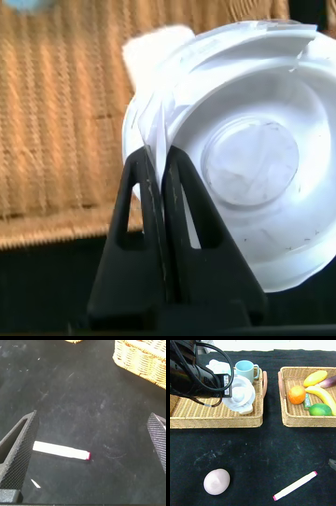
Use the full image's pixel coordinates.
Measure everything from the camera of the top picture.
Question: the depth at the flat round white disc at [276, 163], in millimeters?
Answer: 144 millimeters, roughly.

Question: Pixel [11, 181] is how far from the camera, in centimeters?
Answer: Depth: 23.5 centimeters.

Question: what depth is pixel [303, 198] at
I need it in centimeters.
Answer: Looks like 15.0 centimeters.

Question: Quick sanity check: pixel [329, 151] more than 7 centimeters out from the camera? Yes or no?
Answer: yes

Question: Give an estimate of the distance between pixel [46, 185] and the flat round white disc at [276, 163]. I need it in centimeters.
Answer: roughly 18.0 centimeters

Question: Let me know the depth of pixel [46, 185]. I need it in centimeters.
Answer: I'd estimate 24.2 centimeters.

